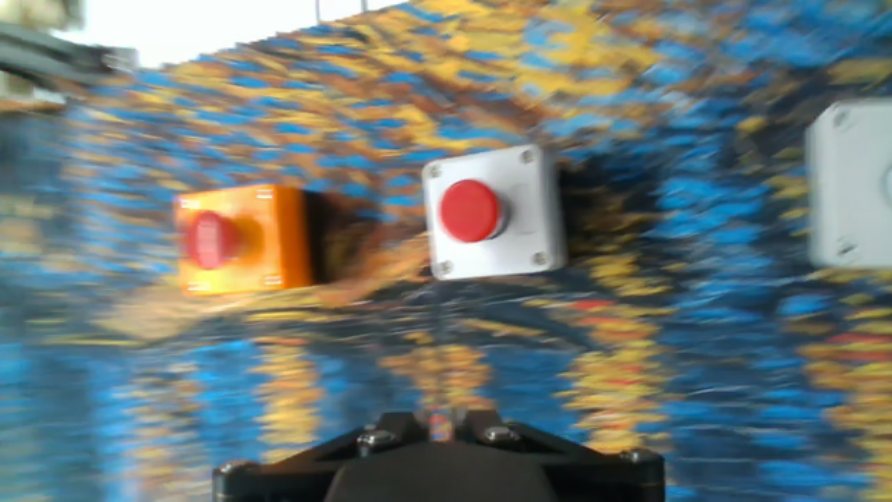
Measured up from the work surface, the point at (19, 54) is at 71mm.
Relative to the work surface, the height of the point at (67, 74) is 37mm.
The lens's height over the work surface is 405mm.
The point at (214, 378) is 0mm above the work surface.
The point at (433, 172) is 62mm above the work surface.
